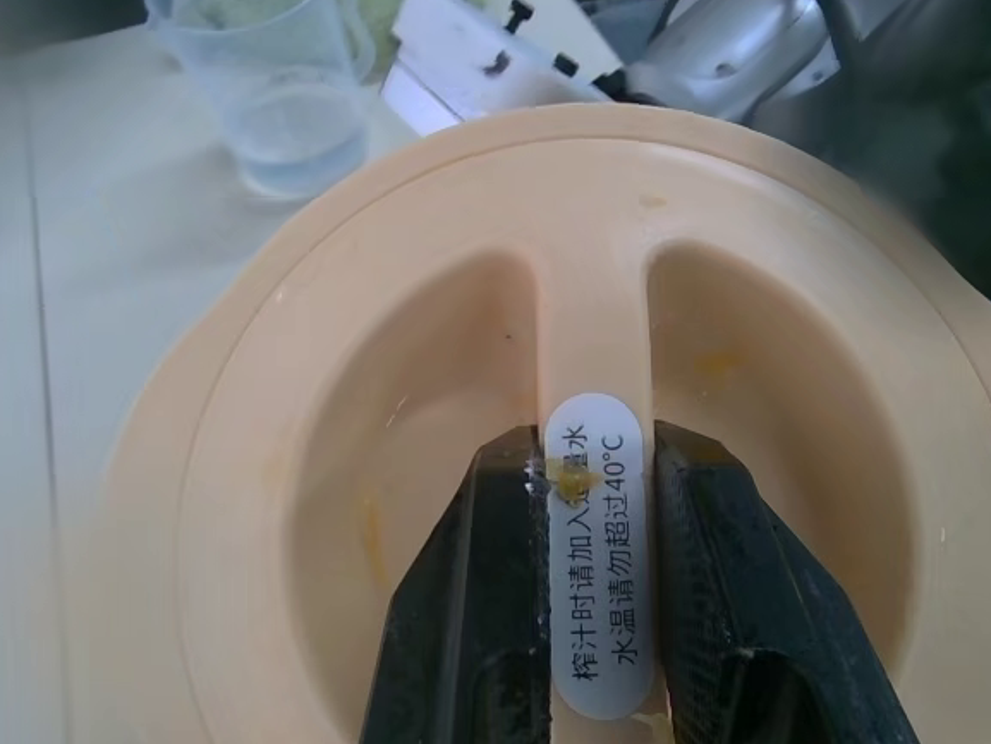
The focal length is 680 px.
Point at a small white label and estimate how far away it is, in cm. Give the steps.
Pixel: (600, 566)
Endpoints: (594, 394), (604, 718)
Apparent size = √((604 - 594)² + (718 - 394)²) = 324 px
True size ≈ 4.0 cm
Depth = focal length · true size / apparent size = 680 · 4.0 / 324 = 8.4 cm
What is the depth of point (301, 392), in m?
0.100
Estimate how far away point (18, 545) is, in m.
0.298
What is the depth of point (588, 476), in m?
0.087
